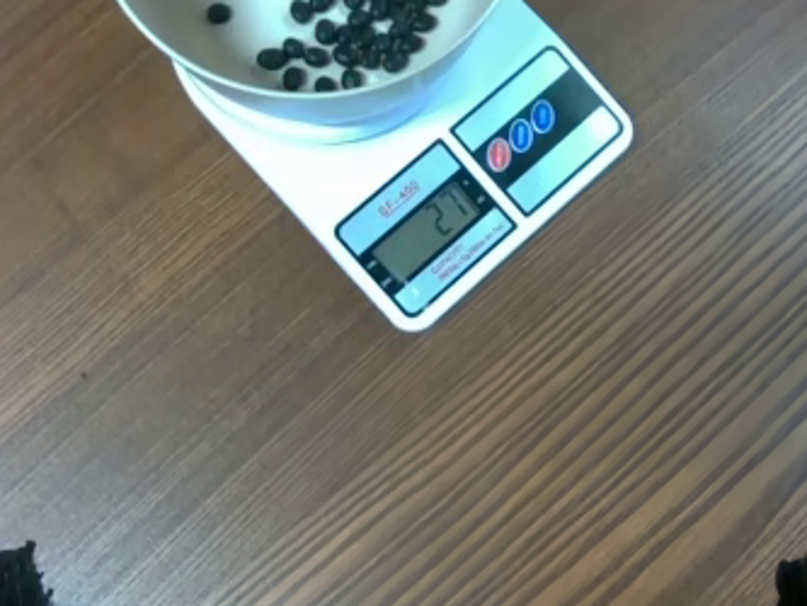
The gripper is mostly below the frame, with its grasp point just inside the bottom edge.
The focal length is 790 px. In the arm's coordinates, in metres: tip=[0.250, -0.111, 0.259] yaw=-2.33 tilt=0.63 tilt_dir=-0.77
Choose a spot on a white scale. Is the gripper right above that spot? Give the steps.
White scale: pixel (430, 197)
Spot straight below the gripper: (420, 492)
Offset right in the picture ≈ 0.002 m
Offset up in the picture ≈ 0.134 m
Picture right, in the arm's axes = (cos(yaw), sin(yaw)) = (cos(-2.33), sin(-2.33)) = (-0.688, -0.725)
Picture up, in the arm's axes = (-sin(yaw), cos(yaw)) = (0.725, -0.688)
Move = offset right · picture right + offset up · picture up = 0.002 · (-0.688, -0.725) + 0.134 · (0.725, -0.688) = (0.096, -0.094) m
New position = tip + move = (0.250, -0.111) + (0.096, -0.094) = (0.346, -0.205) m
Distance to move = √(0.096² + (-0.094)²) = 0.134 m
Lined up (within 0.02 m)? 0.134 ≥ 0.02, so no
